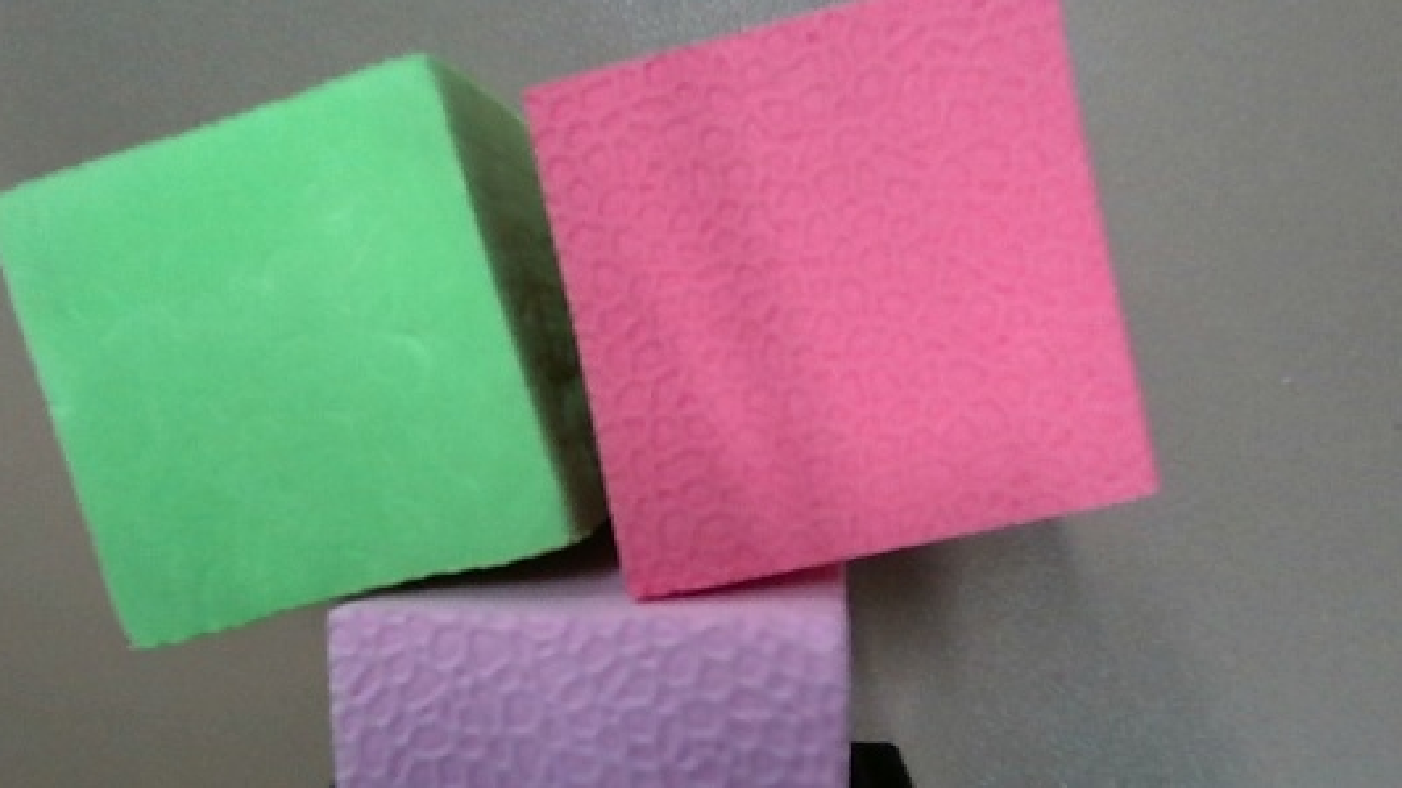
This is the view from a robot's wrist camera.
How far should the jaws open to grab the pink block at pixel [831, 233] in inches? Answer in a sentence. A gripper closing on the pink block at pixel [831, 233] needs an opening of about 2.3 inches.
